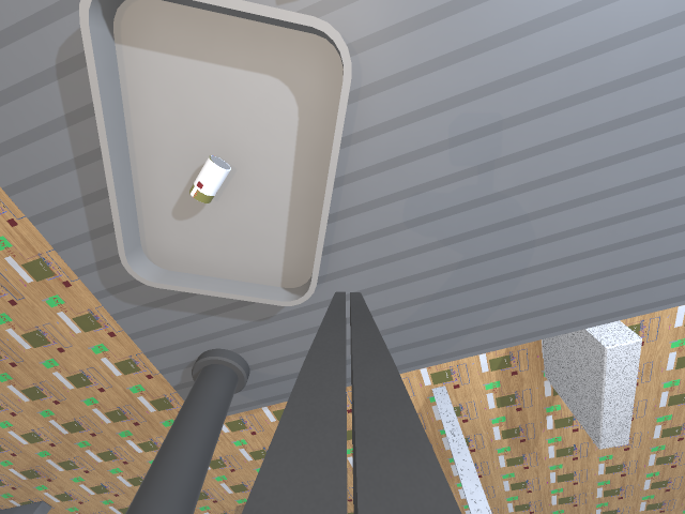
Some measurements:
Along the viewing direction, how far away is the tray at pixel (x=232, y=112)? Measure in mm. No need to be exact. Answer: 335 millimeters.
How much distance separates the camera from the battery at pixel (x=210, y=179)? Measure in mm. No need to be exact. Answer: 342 millimeters.
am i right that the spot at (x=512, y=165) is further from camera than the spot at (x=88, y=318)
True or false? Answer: False.
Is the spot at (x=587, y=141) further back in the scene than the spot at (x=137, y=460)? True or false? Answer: False.
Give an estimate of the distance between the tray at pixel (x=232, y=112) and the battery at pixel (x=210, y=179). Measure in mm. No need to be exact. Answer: 77 millimeters.
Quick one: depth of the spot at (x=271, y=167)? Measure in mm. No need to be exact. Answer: 362 millimeters.
